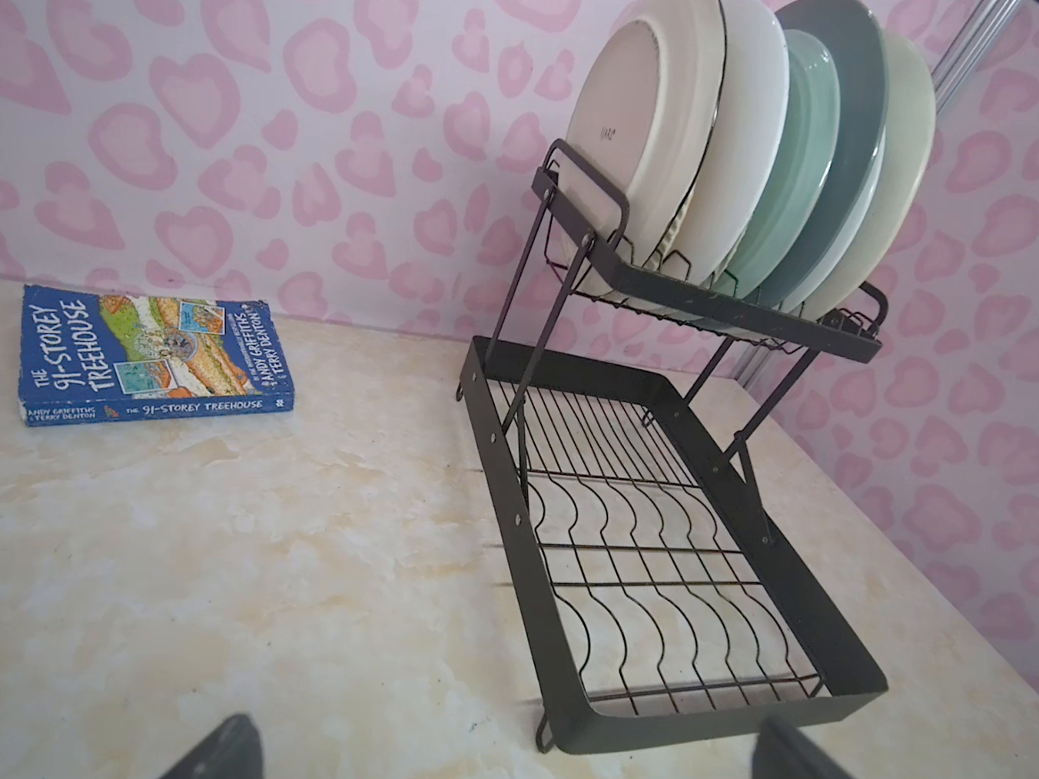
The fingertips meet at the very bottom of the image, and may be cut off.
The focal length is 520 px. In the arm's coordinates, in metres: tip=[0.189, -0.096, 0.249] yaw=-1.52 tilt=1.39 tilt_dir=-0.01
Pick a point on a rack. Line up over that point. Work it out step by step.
Rack: at (702, 729)
Where the gripper would land: below the image
Gap right in the image ≈ 0.223 m
Gap up in the image ≈ 0.130 m
Image right, in the arm's axes = (cos(yaw), sin(yaw)) = (cos(-1.52), sin(-1.52)) = (0.051, -0.999)
Image up, in the arm's axes = (-sin(yaw), cos(yaw)) = (0.999, 0.051)
Move = gap right · image right + gap up · image up = 0.223 · (0.051, -0.999) + 0.130 · (0.999, 0.051) = (0.141, -0.216) m
Target = tip + move = (0.189, -0.096) + (0.141, -0.216) = (0.330, -0.312) m
Length of the move = √(0.141² + (-0.216)²) = 0.258 m
Lined up already (within 0.02 m)? 0.258 ≥ 0.02, so no
